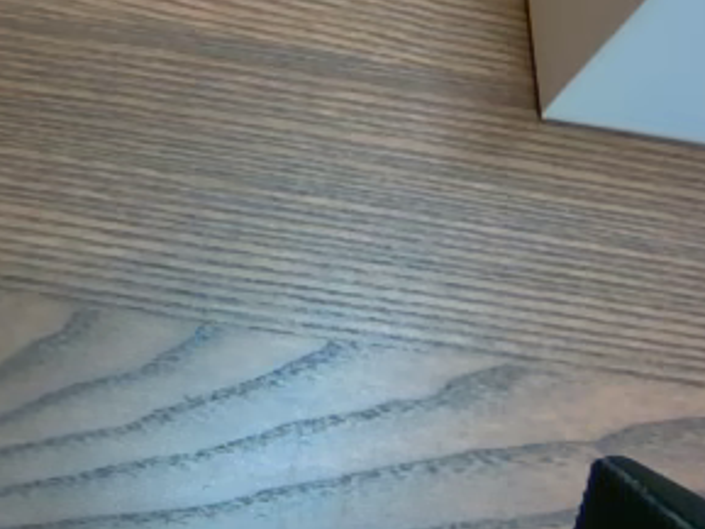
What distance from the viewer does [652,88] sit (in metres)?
0.242

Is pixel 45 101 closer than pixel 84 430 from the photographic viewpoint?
No

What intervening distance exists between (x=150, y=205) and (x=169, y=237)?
10 millimetres

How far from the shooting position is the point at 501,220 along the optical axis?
0.770 feet

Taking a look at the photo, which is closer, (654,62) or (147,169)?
(147,169)

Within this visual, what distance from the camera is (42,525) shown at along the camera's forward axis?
169 mm

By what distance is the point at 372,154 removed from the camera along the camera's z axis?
231 millimetres

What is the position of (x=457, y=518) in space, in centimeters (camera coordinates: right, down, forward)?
(2.3, 5.9, 19.8)

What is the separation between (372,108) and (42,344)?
0.117 m

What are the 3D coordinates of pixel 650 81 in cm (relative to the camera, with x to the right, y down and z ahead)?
(8.2, -5.2, 23.9)

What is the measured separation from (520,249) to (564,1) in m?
0.079

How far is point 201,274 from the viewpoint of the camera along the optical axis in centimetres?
20.2

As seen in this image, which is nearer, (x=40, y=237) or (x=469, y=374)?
(x=40, y=237)

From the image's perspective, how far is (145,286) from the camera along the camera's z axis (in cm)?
19.6

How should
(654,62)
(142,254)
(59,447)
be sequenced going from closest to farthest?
1. (59,447)
2. (142,254)
3. (654,62)

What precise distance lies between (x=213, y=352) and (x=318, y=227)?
4.6 centimetres

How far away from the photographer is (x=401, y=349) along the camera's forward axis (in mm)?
210

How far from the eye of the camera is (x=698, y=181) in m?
0.260

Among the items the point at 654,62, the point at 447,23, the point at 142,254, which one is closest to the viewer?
the point at 142,254

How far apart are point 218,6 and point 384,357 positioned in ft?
0.383

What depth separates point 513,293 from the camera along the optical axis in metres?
0.227

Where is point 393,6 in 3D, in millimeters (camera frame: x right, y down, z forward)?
(13, -83, 255)

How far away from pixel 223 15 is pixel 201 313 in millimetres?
96
